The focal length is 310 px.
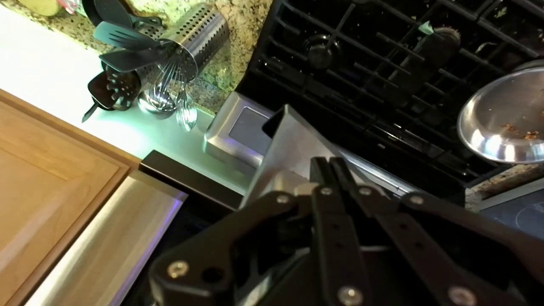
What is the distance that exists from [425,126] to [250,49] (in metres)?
0.526

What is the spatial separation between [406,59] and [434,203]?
0.691m

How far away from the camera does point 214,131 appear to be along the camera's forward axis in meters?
0.793

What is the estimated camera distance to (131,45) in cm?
69.1

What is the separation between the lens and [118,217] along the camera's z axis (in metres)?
0.359

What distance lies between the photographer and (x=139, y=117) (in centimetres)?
89.0

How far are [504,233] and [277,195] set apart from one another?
3.02 inches

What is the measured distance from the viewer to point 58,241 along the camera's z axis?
38.9 centimetres

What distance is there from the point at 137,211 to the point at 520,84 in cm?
76.3

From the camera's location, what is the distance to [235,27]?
0.835 meters

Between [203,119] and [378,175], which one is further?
[203,119]

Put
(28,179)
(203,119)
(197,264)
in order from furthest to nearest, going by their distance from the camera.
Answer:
(203,119)
(28,179)
(197,264)

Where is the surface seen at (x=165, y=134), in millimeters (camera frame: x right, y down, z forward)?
(-310, -54, 891)

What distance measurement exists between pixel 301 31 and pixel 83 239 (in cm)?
63.5

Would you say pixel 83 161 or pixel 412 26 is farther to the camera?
pixel 412 26

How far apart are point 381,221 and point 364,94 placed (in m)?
0.785

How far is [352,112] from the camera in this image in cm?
89.4

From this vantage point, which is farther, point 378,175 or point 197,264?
point 378,175

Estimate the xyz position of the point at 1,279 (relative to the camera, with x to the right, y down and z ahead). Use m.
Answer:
(-0.307, 0.142, 0.351)

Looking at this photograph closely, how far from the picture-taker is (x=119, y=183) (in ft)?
1.495

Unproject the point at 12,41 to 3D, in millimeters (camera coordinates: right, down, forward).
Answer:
(-741, -318, 887)

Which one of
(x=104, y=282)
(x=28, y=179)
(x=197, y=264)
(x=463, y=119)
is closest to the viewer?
(x=197, y=264)

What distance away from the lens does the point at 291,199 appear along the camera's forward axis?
0.397ft
